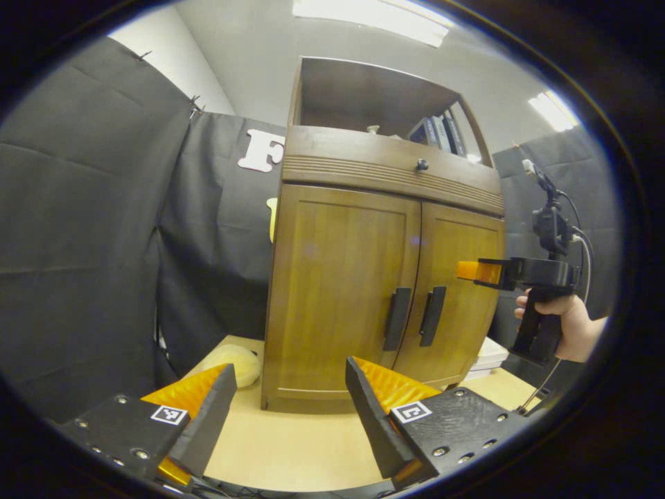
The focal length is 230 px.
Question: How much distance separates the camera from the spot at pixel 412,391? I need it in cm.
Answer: around 8.5 cm

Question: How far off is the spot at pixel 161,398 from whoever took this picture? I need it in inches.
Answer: around 2.2 in

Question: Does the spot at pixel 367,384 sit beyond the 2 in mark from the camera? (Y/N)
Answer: Y

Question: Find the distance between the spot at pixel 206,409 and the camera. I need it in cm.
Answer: around 6.1 cm

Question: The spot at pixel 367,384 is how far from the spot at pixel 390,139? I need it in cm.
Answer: around 35.9 cm

